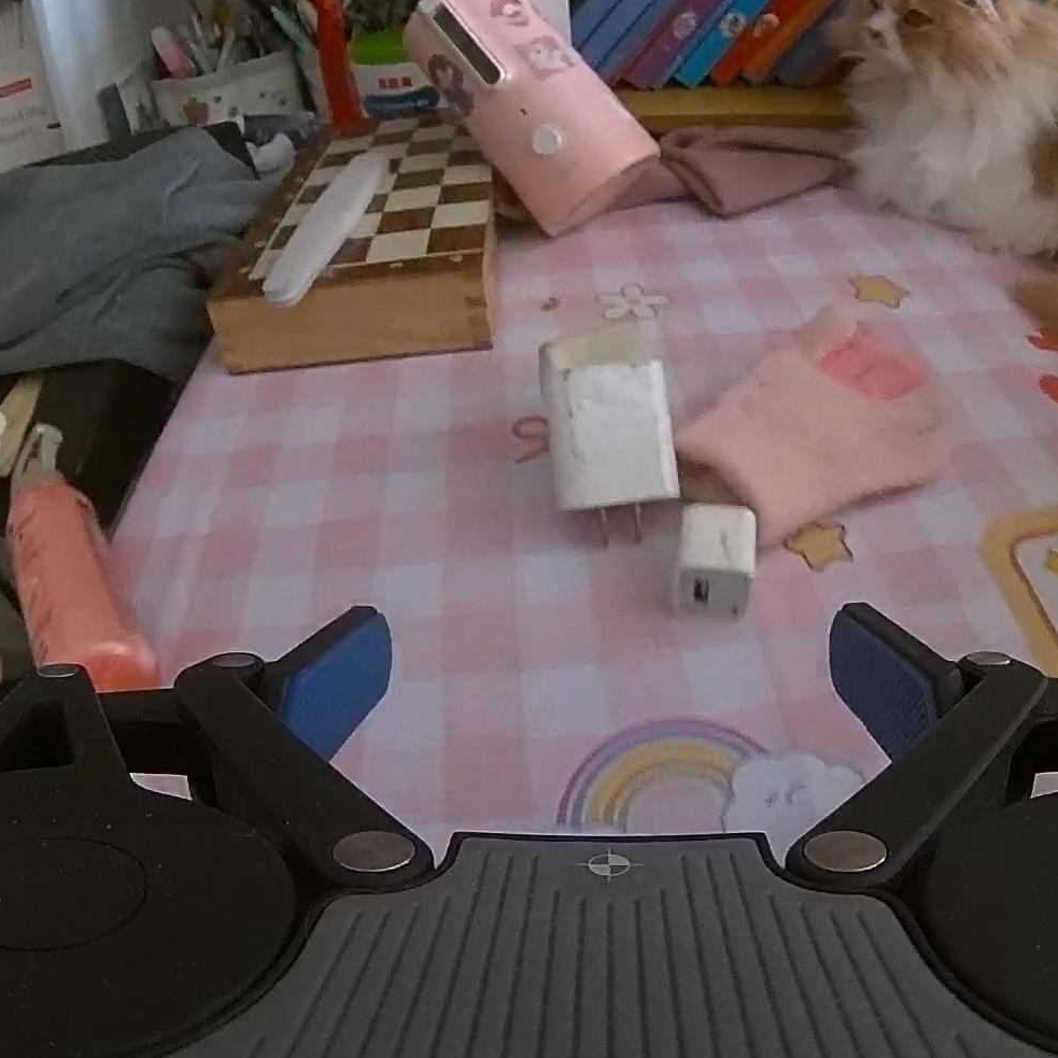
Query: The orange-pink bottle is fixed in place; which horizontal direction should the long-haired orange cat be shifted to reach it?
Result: left
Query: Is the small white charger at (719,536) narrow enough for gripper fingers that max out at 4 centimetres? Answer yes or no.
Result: Yes
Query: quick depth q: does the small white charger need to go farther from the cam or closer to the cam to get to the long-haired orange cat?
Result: farther
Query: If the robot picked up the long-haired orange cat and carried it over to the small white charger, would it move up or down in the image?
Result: down
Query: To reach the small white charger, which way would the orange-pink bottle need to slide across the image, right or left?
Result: right
